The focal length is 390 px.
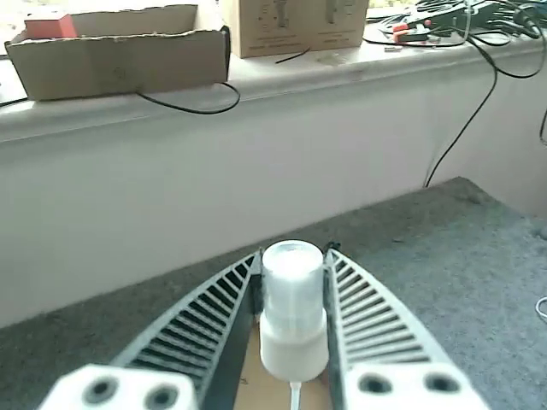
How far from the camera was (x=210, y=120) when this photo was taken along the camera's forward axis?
46.8cm

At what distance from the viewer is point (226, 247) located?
57.7cm

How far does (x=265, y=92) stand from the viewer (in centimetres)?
46.6

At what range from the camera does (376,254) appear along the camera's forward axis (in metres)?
0.607

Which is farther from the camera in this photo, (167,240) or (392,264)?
(392,264)

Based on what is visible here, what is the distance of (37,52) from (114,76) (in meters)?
0.062

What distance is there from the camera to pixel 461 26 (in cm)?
58.3

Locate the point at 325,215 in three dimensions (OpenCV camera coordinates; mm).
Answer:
(89, 20, 657)

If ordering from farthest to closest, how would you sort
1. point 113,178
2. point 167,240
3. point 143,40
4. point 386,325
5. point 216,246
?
point 216,246, point 167,240, point 113,178, point 143,40, point 386,325

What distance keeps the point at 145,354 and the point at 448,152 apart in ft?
2.479

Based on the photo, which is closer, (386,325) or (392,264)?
(386,325)

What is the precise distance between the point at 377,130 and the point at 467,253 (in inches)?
9.50

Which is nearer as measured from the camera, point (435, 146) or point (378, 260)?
point (378, 260)

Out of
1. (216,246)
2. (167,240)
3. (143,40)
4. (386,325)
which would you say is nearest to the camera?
(386,325)

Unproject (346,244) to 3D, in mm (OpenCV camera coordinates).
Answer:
(119, 67, 625)

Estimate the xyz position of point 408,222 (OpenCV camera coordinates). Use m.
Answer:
(0.239, 0.033, 0.680)

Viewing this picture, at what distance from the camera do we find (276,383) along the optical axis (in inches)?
16.66

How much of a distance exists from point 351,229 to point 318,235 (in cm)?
6.2

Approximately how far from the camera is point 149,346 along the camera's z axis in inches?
3.55

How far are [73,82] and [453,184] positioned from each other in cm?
71.0

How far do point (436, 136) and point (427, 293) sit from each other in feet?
1.004

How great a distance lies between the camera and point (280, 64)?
0.481 m

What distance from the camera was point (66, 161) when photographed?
40.8 cm
